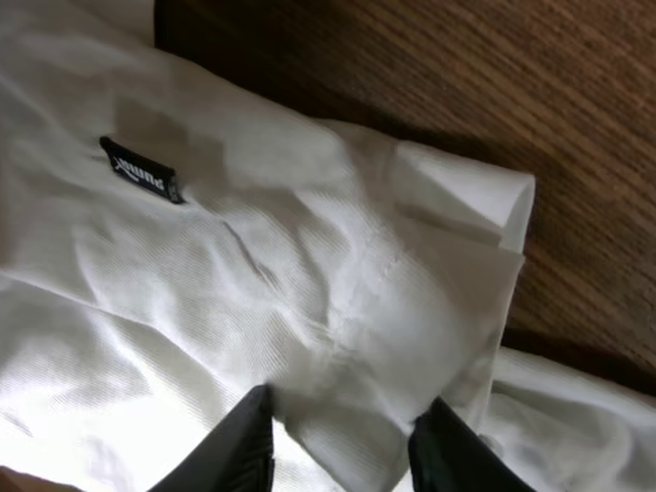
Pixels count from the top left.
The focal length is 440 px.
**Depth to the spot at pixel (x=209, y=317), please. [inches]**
4.1

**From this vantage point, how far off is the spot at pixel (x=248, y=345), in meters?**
0.100

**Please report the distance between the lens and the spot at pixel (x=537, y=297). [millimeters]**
90

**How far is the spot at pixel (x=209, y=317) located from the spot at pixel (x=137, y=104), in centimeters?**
4.9

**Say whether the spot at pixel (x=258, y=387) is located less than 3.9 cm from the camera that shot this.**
nope

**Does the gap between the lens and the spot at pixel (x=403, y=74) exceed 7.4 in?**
nope

